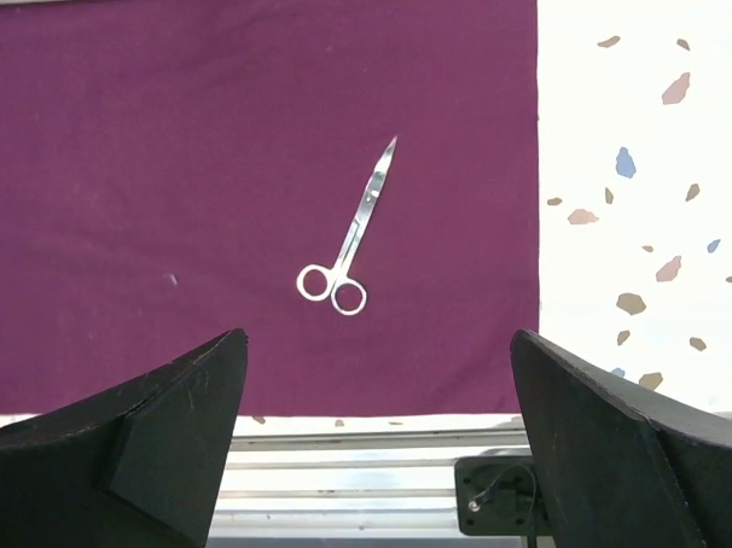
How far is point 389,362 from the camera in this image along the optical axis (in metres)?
0.371

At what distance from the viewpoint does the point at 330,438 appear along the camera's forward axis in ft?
1.309

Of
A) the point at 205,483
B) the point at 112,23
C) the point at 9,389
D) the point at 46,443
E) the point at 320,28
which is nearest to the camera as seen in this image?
the point at 46,443

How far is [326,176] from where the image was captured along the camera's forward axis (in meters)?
0.345

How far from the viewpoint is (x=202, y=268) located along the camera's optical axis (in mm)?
377

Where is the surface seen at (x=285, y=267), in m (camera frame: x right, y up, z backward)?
(-0.061, 0.005, -0.366)

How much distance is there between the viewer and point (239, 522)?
16.96 inches

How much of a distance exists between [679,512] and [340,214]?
0.303m

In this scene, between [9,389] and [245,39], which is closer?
[245,39]

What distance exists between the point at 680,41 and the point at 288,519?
47.2 centimetres

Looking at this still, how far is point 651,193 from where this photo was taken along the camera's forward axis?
31.5 cm

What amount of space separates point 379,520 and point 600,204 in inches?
12.40

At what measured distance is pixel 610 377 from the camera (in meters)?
0.100

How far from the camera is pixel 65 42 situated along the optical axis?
0.352m

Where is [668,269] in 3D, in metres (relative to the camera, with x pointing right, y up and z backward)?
(0.213, 0.003, -0.324)

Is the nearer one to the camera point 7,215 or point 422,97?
point 422,97

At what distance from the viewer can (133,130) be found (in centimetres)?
36.0

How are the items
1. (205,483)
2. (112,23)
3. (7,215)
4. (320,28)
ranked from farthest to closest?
(7,215), (112,23), (320,28), (205,483)

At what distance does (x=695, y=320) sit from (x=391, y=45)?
0.287 m

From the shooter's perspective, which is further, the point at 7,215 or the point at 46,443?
the point at 7,215

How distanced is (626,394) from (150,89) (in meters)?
0.368

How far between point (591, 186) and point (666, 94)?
7.1 cm

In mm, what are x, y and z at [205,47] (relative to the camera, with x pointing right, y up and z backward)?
(-112, 158, -337)
